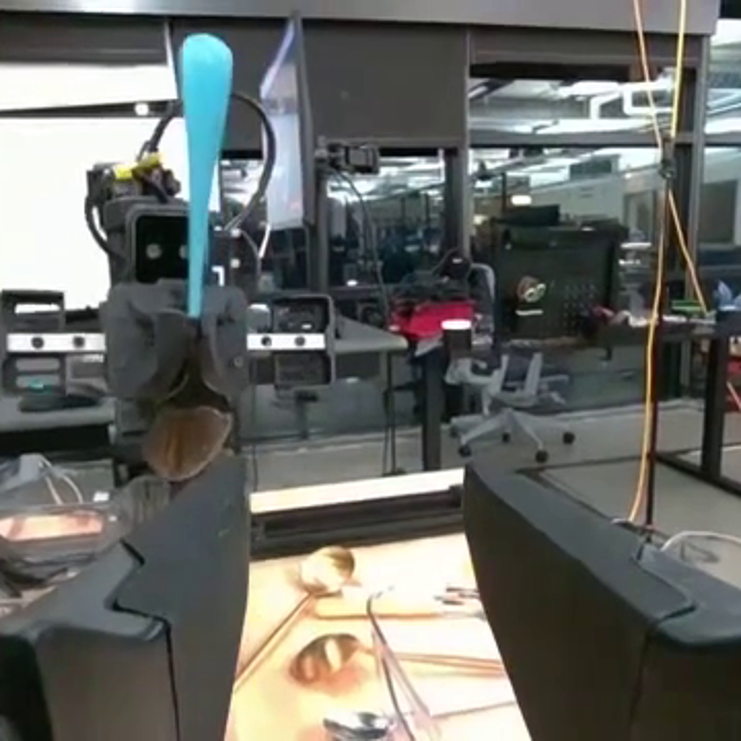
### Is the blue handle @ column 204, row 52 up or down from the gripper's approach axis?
You'd move up.

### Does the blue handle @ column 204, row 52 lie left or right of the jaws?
From what I can see, left.

